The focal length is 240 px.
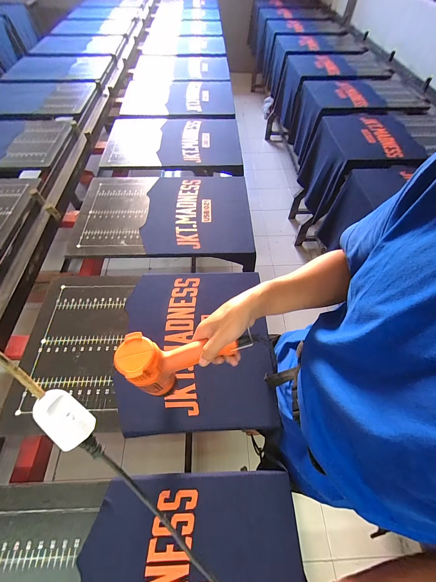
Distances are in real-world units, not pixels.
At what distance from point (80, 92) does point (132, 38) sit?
0.877 meters

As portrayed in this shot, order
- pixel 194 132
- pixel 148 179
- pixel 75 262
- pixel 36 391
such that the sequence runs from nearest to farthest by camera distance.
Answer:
1. pixel 36 391
2. pixel 75 262
3. pixel 148 179
4. pixel 194 132

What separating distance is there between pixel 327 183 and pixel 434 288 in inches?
50.57

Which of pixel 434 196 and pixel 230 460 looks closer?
pixel 434 196

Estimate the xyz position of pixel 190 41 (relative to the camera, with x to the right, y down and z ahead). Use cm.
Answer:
(-17.9, -162.6, 159.1)

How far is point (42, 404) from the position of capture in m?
0.268

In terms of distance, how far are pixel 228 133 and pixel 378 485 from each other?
4.592 feet

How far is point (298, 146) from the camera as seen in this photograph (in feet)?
5.465

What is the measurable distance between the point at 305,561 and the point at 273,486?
1.013 metres

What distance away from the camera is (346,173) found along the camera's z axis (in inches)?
45.07

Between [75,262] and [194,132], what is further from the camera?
[194,132]

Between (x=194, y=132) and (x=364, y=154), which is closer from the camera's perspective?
(x=364, y=154)

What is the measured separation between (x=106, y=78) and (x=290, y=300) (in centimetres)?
183.3

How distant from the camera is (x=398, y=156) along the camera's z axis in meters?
1.122

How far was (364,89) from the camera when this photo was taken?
4.960ft

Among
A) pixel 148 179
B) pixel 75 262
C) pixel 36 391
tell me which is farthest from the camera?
pixel 148 179

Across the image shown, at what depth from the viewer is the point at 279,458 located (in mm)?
503

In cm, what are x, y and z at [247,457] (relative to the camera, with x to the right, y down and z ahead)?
(14.6, 83.6, 122.7)

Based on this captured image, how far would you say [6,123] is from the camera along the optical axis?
3.897 feet

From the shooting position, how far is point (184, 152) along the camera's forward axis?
1.112 m

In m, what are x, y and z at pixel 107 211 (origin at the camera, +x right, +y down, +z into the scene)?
(-0.402, -0.288, 0.887)

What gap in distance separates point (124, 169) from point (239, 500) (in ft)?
3.891

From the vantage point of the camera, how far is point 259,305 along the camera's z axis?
38.4 centimetres
